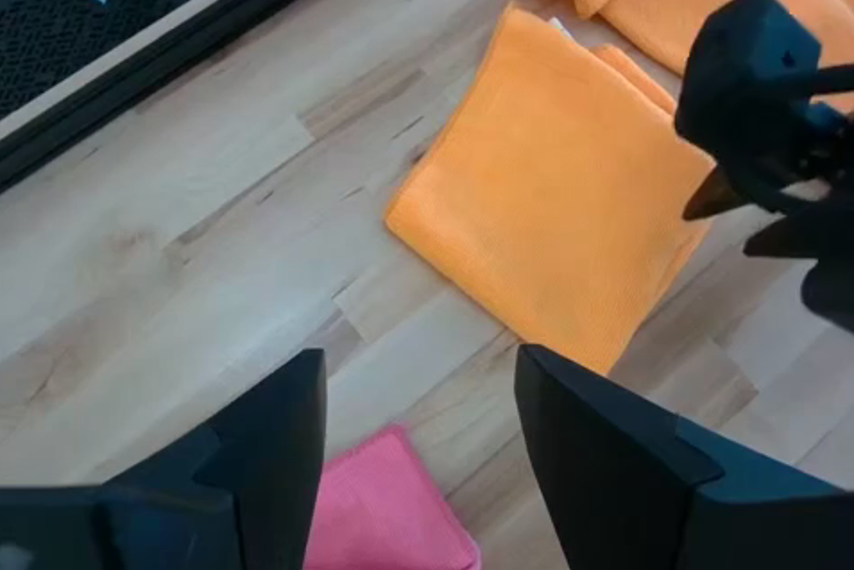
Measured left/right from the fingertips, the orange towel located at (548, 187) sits 10.8 cm right.
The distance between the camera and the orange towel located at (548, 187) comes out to 37.5 cm.
